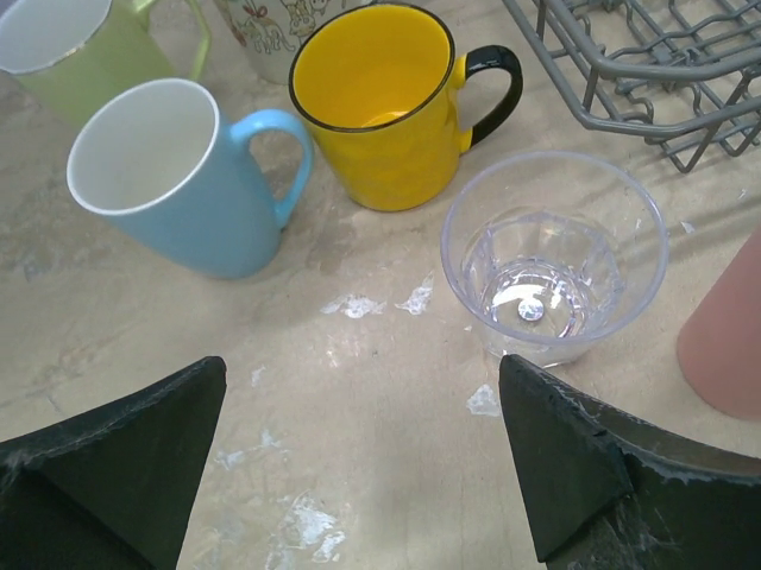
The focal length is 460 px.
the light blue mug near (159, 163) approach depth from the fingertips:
14.6 cm
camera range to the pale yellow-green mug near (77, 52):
25.0 cm
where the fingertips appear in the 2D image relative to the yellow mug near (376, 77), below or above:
below
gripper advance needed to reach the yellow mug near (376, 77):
21.1 cm
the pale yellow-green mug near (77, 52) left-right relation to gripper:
left
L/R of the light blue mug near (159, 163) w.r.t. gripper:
left
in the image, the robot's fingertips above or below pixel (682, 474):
above
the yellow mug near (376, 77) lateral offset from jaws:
0.3 cm right
